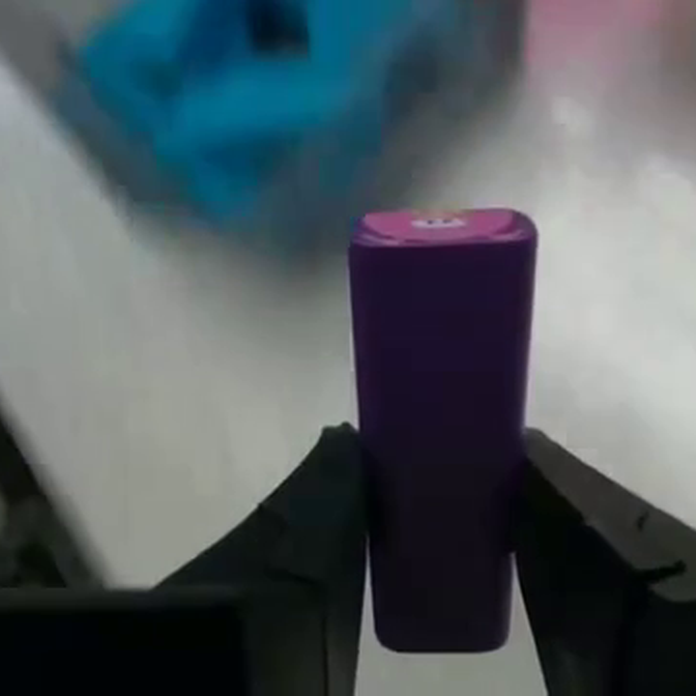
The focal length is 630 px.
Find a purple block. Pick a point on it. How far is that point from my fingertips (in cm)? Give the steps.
Where the fingertips would meet: at (437, 455), depth ≈ 10.9 cm
Purple block: at (443, 267), depth ≈ 8.1 cm
Ahead = object depth - fingertip depth = 8.1 - 10.9 = -2.8 cm
Right of the fingertips ≈ -0.2 cm
Down from the fingertips ≈ -2.9 cm
Straight-line distance = √(ahead² + right² + down²) = √((-2.8)² + (-0.2)² + (-2.9)²) = 4.0 cm
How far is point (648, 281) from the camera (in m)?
0.194
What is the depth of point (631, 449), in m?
0.190
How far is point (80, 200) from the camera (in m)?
0.276
